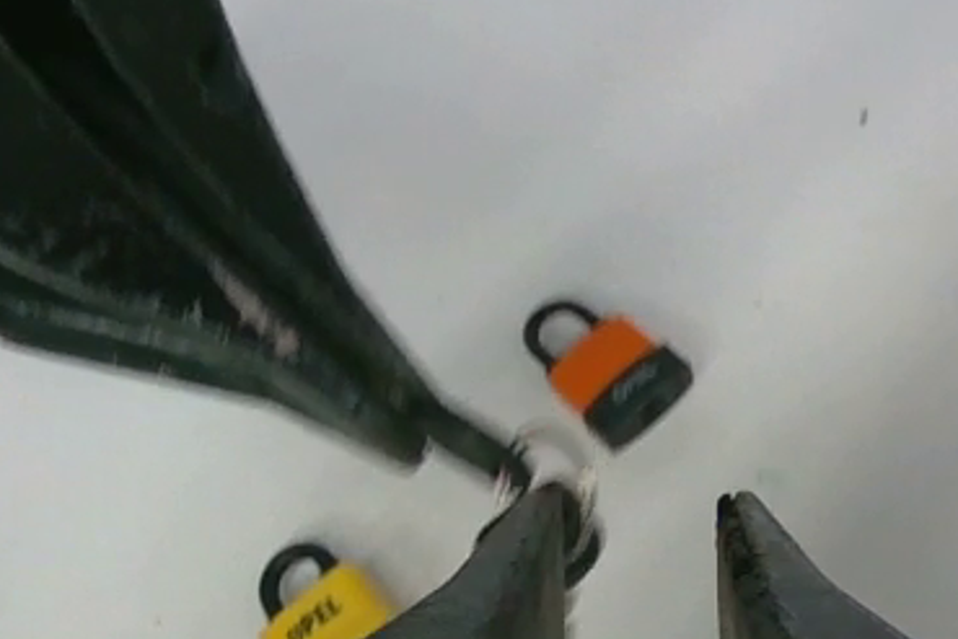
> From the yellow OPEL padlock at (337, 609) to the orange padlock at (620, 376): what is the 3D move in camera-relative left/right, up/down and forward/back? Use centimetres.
10.1 centimeters right; 8.5 centimeters up; 3.7 centimeters forward.
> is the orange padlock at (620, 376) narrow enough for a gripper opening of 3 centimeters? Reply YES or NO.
NO.
